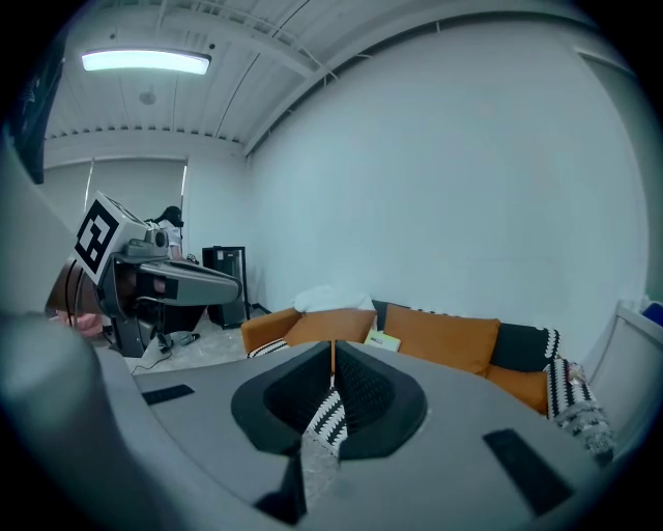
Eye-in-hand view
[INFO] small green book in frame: Yes
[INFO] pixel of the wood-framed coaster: Not found
